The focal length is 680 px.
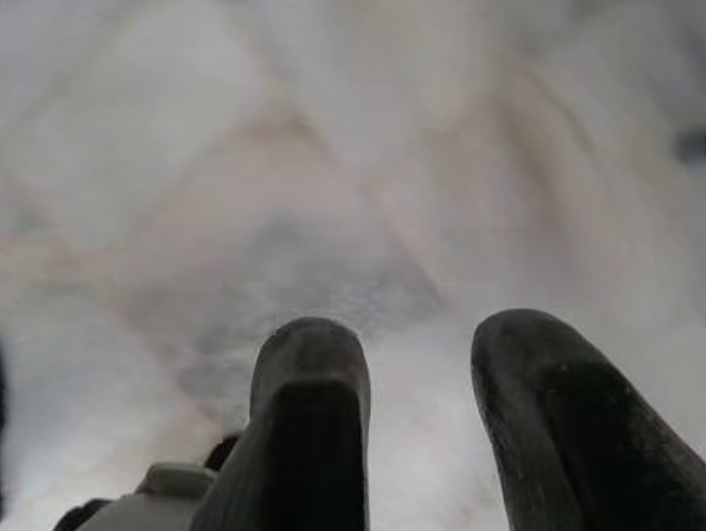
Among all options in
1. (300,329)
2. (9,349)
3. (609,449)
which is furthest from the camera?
(9,349)

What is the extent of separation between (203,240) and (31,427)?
0.787 feet

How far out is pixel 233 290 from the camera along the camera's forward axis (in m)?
0.650

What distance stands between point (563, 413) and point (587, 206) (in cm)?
68.9

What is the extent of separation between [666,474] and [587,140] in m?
0.728

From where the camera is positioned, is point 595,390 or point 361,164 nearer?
point 595,390

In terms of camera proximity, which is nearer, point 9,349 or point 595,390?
point 595,390

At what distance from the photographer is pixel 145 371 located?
0.637m

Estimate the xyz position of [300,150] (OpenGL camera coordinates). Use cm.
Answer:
(-5.1, 11.0, -66.3)

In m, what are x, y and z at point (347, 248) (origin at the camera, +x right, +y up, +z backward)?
(-0.005, 0.015, -0.664)

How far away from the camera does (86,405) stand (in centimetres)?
62.8

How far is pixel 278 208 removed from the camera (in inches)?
25.91

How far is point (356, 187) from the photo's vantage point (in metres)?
0.668

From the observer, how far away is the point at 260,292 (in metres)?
0.652

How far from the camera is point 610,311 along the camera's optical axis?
706 millimetres

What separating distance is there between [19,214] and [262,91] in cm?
25.8

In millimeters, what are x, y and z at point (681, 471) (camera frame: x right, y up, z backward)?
(30, -19, -62)

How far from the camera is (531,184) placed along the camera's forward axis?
27.38 inches

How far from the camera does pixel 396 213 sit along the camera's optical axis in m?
0.672

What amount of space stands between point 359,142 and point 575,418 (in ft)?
2.031

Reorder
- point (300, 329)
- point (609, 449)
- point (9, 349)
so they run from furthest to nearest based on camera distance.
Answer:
point (9, 349) > point (300, 329) > point (609, 449)

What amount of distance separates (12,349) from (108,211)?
159mm
